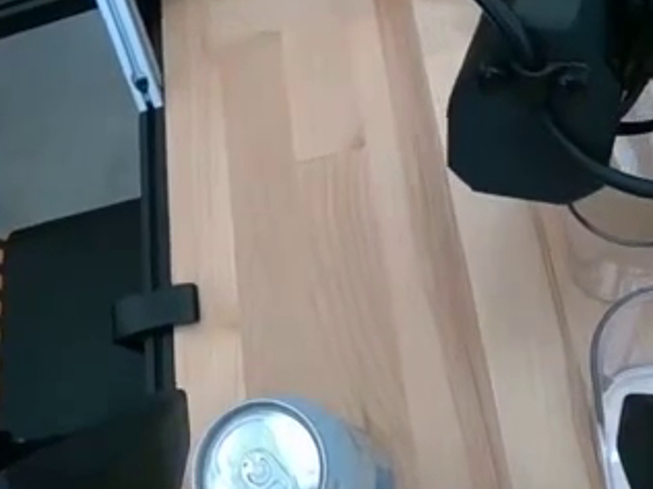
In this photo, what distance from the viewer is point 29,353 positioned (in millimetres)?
1443

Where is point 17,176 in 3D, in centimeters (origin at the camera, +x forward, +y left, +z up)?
(168.7, 76.5, 16.6)

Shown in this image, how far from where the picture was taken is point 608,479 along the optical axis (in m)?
0.323

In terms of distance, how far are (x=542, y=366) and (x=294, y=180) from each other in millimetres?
193

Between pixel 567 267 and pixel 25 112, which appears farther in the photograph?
pixel 25 112

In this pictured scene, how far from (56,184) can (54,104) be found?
0.242 meters

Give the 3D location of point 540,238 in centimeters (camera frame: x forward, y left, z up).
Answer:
(38.1, -12.2, 0.3)

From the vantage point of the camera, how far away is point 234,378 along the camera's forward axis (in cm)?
39.6

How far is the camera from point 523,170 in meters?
0.240

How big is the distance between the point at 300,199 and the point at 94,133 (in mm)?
1381

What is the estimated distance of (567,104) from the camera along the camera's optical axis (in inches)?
8.58

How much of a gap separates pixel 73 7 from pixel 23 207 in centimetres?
122.5

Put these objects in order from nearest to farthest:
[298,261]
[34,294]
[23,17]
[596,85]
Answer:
[596,85]
[298,261]
[23,17]
[34,294]

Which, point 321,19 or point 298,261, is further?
point 321,19

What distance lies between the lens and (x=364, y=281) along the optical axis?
1.306 feet

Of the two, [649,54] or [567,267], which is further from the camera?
[567,267]

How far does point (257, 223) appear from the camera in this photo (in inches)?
17.05

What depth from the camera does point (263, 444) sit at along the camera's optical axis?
0.831 feet

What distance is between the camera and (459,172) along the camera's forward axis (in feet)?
0.819

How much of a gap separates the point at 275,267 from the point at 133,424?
331 millimetres

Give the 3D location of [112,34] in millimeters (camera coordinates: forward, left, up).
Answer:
(475, 147, 144)

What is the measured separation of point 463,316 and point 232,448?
0.169m

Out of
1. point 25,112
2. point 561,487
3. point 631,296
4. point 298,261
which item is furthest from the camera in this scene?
point 25,112
